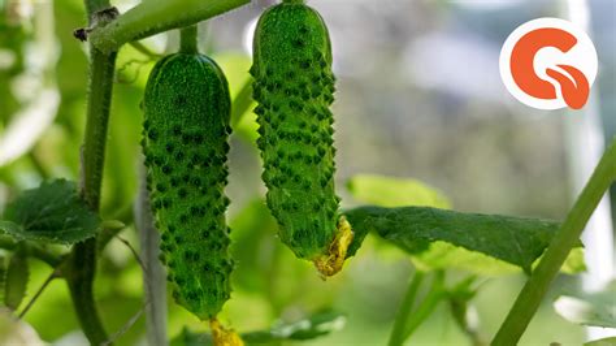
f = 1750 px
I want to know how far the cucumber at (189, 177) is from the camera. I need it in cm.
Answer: Somewhere near 65.7 cm.
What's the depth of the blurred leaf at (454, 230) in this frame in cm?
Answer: Depth: 66.4 cm.
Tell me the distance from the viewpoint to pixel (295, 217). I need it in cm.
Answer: Somewhere near 62.8 cm.
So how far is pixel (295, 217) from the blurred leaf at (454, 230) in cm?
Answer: Somewhere around 7.0 cm.
